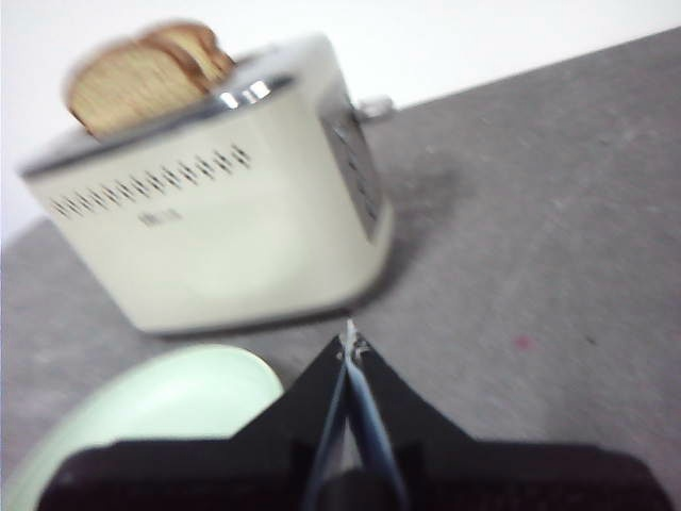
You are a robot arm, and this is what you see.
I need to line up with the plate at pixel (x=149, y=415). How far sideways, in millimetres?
146 mm to the left
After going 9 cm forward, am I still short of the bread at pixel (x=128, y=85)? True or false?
true
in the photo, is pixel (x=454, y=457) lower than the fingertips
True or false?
true
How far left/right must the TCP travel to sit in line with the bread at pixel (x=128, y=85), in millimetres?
148 mm to the left
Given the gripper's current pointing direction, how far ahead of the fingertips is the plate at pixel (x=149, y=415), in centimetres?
approx. 17.2 cm
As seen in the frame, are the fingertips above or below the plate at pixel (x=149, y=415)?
above
